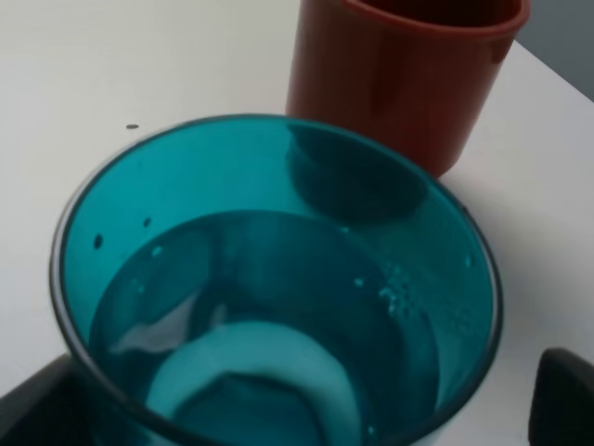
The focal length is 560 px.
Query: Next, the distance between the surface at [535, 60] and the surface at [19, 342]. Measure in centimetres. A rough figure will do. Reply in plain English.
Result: The surface at [19, 342] lies at a distance from the surface at [535, 60] of about 33 centimetres.
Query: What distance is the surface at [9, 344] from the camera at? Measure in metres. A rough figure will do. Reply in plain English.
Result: Measured from the camera, the surface at [9, 344] is 0.18 metres away.
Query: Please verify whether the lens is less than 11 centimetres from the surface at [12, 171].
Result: No.
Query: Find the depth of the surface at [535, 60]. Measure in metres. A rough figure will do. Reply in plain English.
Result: From the viewpoint of this photo, the surface at [535, 60] is 0.36 metres away.
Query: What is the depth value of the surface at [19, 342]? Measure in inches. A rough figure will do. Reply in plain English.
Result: The surface at [19, 342] sits 7 inches from the camera.
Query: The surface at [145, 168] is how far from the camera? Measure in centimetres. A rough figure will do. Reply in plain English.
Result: The depth of the surface at [145, 168] is 11 centimetres.
